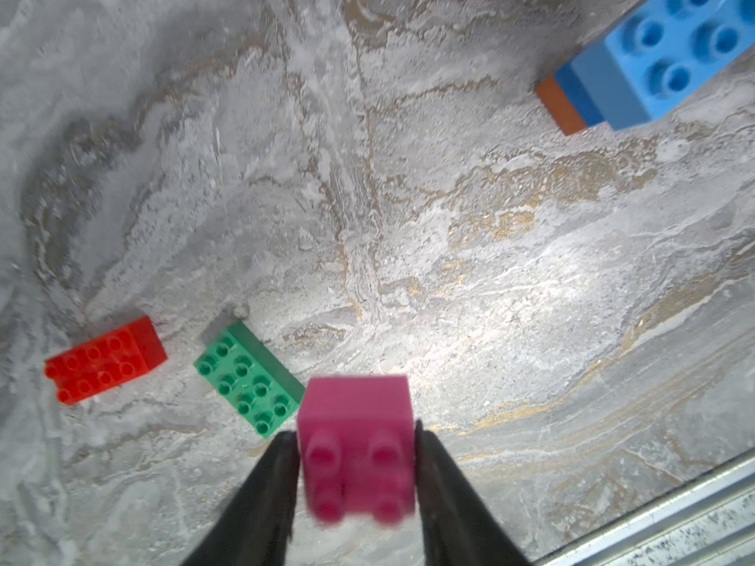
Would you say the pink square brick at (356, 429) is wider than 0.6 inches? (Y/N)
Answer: Y.
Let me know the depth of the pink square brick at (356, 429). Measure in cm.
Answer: 8.5
